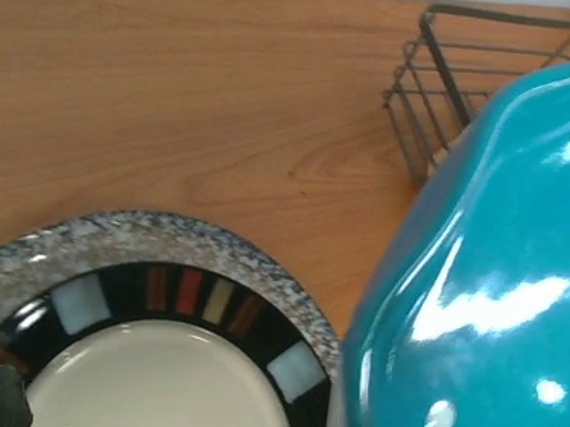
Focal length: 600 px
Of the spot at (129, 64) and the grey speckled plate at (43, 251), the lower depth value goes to the grey speckled plate at (43, 251).
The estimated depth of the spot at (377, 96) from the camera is 56.8 cm.
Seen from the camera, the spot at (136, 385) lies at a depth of 33.8 cm.
